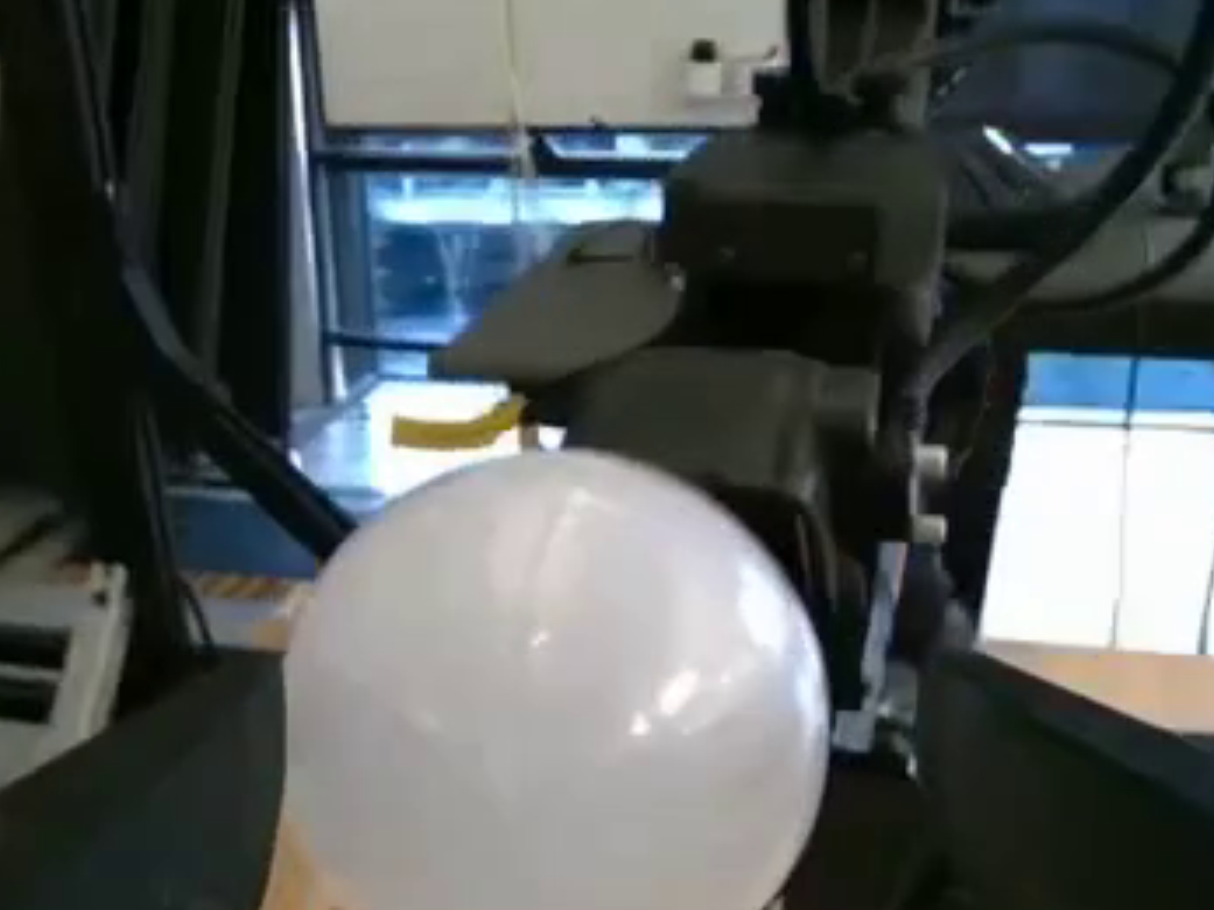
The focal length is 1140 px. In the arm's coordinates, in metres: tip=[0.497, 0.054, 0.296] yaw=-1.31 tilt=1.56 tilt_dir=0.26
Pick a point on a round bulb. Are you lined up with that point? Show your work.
Round bulb: pixel (558, 663)
Spot straight below the gripper: (614, 695)
Gap right in the picture ≈ -0.006 m
Gap up in the picture ≈ 0.001 m
Picture right, in the arm's axes = (cos(yaw), sin(yaw)) = (cos(-1.31), sin(-1.31)) = (0.258, -0.966)
Picture up, in the arm's axes = (-sin(yaw), cos(yaw)) = (0.966, 0.258)
Move = gap right × picture right + gap up × picture up = -0.006 × (0.258, -0.966) + 0.001 × (0.966, 0.258) = (-0.001, 0.006) m
Goal = tip + move = (0.497, 0.054) + (-0.001, 0.006) = (0.496, 0.060) m
Distance to move = √((-0.001)² + 0.006²) = 0.006 m
Lined up (within 0.02 m)? 0.006 < 0.02, so yes
